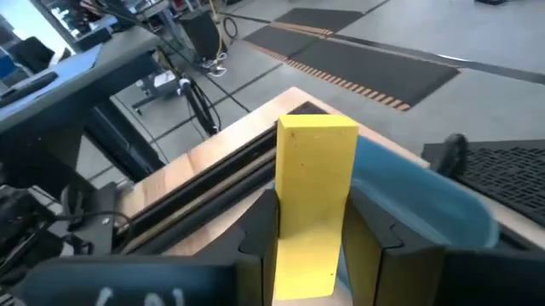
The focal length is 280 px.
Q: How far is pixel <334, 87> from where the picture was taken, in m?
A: Depth: 2.08 m.
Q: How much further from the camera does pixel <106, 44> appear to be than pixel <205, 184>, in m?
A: Approximately 0.37 m.
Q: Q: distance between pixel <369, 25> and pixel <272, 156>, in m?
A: Close to 2.86 m.
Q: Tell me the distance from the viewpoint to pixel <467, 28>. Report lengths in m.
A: About 2.05 m from the camera.
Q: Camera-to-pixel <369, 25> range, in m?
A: 2.73 m or so.
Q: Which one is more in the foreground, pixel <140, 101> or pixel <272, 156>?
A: It looks like pixel <272, 156> is nearer.
